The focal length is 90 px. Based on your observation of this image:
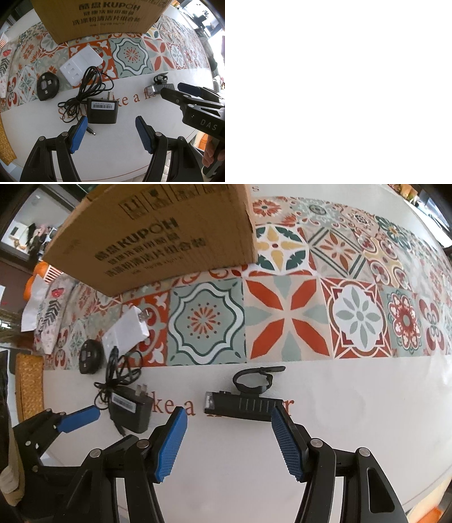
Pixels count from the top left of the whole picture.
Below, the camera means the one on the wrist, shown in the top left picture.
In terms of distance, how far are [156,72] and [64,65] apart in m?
0.202

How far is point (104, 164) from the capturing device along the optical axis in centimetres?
16.4

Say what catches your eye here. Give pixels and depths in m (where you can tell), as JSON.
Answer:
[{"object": "tangled black cable", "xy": [85, 86]}, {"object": "white multi-port plug", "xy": [81, 66], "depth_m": 0.144}, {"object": "woven yellow mat", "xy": [6, 140]}, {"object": "bike light", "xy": [159, 86], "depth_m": 0.155}, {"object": "big cardboard box", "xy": [98, 18]}, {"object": "black power adapter", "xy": [102, 112], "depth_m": 0.136}]

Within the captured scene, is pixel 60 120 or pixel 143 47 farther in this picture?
pixel 143 47

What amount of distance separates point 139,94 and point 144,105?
0.026 metres

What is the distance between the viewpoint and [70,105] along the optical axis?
145 millimetres

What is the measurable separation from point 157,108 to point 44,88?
24.2 cm

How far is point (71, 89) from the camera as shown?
15.7cm

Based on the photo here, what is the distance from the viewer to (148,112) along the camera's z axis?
0.590 feet

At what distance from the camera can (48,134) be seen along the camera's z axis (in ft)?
0.479

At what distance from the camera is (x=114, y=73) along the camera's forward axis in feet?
0.557

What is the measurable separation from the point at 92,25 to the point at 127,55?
10.0 centimetres

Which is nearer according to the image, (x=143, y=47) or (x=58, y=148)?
(x=58, y=148)

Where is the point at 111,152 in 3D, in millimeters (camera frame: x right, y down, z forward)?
(0, 134, 167)

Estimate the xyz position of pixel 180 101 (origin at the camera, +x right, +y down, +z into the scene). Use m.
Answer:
(0.088, 0.008, 0.084)

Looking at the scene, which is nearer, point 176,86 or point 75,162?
point 75,162

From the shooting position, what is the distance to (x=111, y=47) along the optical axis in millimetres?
170

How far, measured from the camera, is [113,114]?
141 millimetres
